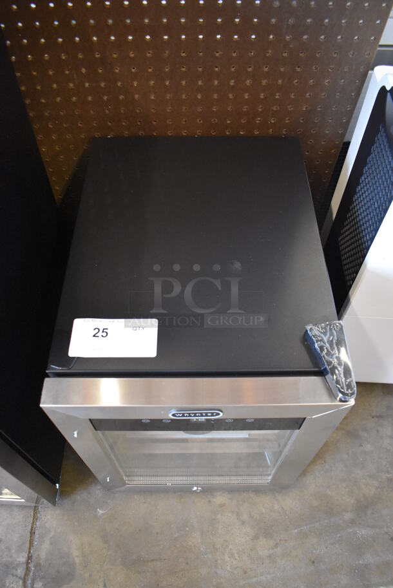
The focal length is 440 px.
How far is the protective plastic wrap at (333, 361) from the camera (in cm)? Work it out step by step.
Edges: (321, 323), (339, 402)
Real size ≈ 8.9 cm
Size in pixels = √((339 − 321)² + (402 − 323)²) = 81 px
Depth = focal length × real size / size in pixels = 440 × 8.9 / 81 = 48.3 cm
